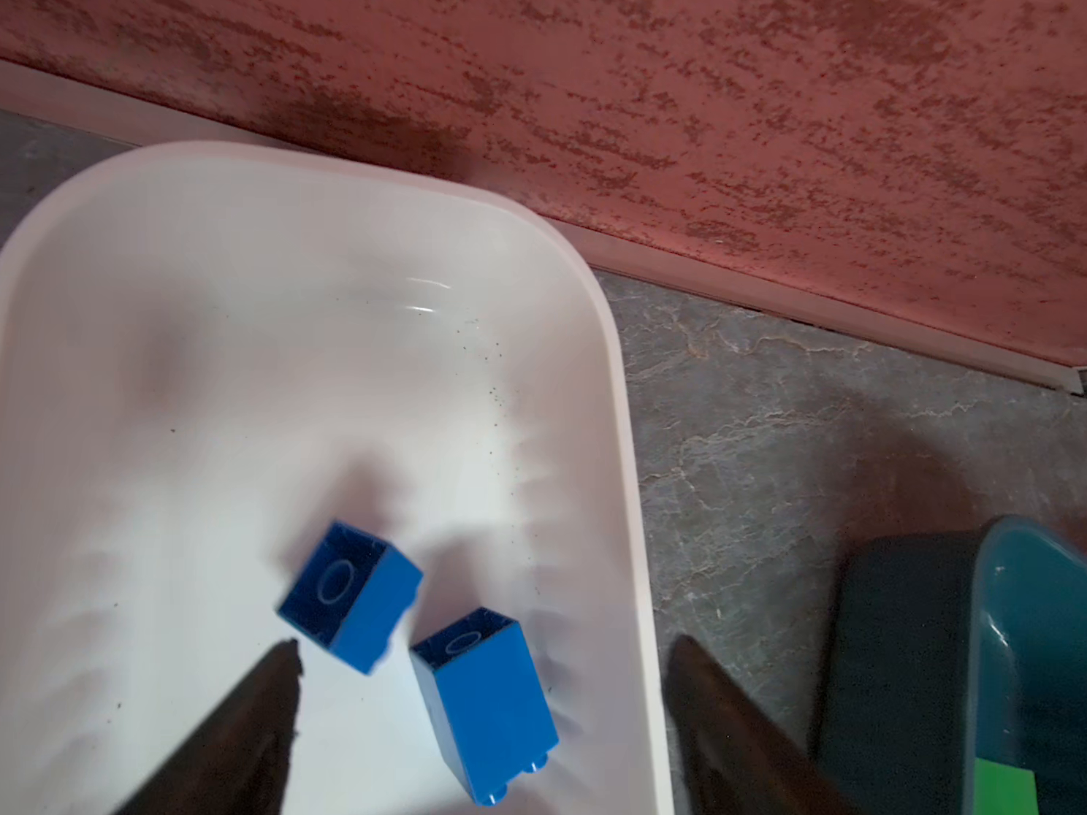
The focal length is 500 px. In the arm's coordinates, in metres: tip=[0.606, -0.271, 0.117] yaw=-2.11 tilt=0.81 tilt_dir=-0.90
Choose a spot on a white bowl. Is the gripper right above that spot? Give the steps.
White bowl: at (167, 331)
Going straight down, the gripper lands at: (404, 621)
Offset right in the picture ≈ -0.080 m
Offset up in the picture ≈ 0.086 m
Picture right, in the arm's axes = (cos(yaw), sin(yaw)) = (cos(-2.11), sin(-2.11)) = (-0.513, -0.858)
Picture up, in the arm's axes = (-sin(yaw), cos(yaw)) = (0.858, -0.513)
Move = offset right × picture right + offset up × picture up = -0.080 × (-0.513, -0.858) + 0.086 × (0.858, -0.513) = (0.115, 0.025) m
Goal = tip + move = (0.606, -0.271) + (0.115, 0.025) = (0.721, -0.246) m
Length of the move = √(0.115² + 0.025²) = 0.118 m
Lined up (within 0.02 m)? 0.118 ≥ 0.02, so no
